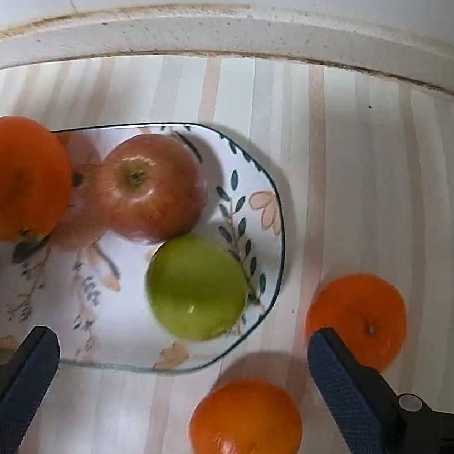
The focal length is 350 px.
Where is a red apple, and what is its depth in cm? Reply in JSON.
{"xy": [150, 188], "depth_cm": 17.2}
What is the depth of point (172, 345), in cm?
20.0
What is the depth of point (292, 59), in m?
0.26
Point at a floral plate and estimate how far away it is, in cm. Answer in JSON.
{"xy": [254, 193], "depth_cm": 21.0}
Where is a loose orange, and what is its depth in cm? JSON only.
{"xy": [244, 431], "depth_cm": 15.4}
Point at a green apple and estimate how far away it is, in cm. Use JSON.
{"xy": [196, 288], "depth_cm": 16.7}
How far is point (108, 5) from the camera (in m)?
0.23
